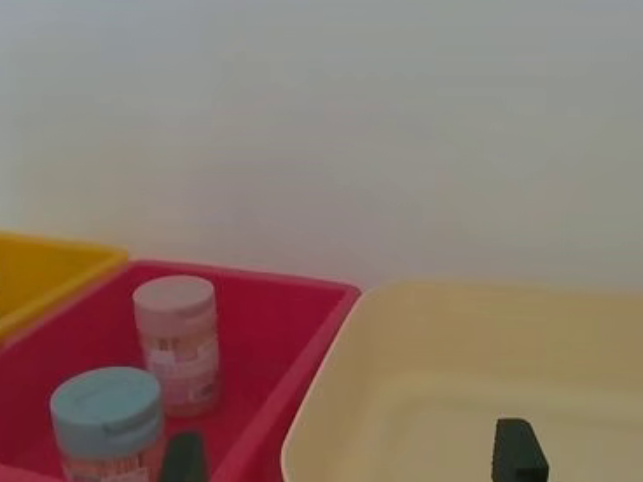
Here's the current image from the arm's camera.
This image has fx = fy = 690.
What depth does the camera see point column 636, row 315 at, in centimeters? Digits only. 42.3
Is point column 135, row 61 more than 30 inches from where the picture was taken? no
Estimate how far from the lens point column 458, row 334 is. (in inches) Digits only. 17.9
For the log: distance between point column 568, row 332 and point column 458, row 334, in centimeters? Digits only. 7.0
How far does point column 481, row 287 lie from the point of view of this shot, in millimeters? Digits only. 446
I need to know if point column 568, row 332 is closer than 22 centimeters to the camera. no
